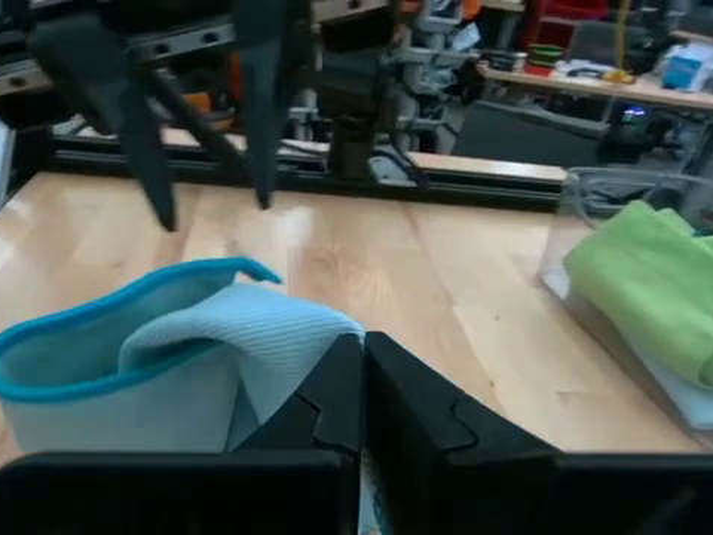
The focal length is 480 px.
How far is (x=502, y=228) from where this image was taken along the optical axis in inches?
23.12

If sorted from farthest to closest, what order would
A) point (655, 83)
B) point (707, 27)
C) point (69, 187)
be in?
point (707, 27) > point (655, 83) > point (69, 187)

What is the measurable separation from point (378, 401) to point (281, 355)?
33 millimetres

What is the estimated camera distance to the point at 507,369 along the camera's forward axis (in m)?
0.37

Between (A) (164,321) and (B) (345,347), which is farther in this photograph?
(A) (164,321)

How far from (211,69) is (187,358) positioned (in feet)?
0.45

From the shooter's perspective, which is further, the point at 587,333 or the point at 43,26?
the point at 587,333

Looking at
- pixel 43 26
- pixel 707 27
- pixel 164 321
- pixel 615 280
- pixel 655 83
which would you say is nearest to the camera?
pixel 164 321

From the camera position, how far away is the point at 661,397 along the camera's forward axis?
36.7 centimetres

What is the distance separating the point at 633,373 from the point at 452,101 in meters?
2.12

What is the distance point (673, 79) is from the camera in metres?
2.51

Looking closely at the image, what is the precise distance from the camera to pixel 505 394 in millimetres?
347

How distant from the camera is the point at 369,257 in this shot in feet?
1.56

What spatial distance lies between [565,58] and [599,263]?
246.9 cm

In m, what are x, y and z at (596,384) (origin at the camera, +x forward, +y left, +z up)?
(0.375, -0.178, -0.087)

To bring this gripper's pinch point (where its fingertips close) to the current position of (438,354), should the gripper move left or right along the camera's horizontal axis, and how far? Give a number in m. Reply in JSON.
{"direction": "right", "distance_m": 0.061}

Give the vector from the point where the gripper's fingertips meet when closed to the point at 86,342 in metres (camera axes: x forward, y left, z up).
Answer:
(0.035, 0.086, -0.005)

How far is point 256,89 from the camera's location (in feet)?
0.56

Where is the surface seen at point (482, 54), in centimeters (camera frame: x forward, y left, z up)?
(229.6, -57.7, 99.0)

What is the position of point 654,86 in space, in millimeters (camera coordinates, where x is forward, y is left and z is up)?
(2427, -1415, 862)

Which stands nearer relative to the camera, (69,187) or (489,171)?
(69,187)

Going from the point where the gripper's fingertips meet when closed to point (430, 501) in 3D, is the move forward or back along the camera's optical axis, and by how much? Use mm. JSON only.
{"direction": "back", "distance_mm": 46}

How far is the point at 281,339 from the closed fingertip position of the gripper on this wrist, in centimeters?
1.8

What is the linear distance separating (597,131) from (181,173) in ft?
5.95

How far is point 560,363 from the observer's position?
1.274 feet

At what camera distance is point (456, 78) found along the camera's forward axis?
225.3 centimetres
